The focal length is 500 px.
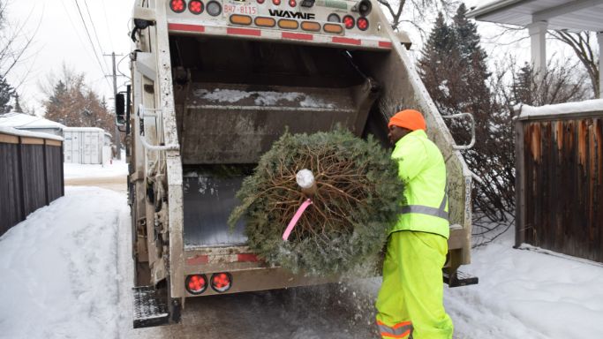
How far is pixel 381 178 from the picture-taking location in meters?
2.66

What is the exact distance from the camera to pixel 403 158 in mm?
2801

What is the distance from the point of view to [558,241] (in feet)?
15.0

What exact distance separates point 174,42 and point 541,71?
580 cm

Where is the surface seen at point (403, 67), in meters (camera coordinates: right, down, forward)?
(0.79, -0.80, 3.88)

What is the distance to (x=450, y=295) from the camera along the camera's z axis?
13.7 feet

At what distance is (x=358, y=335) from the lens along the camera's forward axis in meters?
3.43

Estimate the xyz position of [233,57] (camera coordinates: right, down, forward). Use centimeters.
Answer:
(-62, -102, 452)

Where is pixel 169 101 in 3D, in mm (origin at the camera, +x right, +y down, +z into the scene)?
(-787, -407, 2949)

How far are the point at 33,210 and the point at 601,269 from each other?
7.03 m

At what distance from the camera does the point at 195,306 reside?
416 cm

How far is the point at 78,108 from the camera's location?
131 ft

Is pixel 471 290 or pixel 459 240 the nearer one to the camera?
pixel 459 240

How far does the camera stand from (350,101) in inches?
175

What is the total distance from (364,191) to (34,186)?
623cm

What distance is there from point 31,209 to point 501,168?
6.24 meters

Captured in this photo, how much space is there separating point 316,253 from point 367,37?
6.88 feet

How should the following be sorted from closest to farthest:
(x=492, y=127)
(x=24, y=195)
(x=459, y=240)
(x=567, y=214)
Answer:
(x=459, y=240) → (x=567, y=214) → (x=492, y=127) → (x=24, y=195)

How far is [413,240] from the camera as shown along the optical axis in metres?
2.77

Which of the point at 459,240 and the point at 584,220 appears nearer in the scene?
the point at 459,240

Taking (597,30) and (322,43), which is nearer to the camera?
(322,43)

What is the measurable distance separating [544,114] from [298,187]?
124 inches

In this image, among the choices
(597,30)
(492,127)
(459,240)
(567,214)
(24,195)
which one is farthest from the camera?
(597,30)
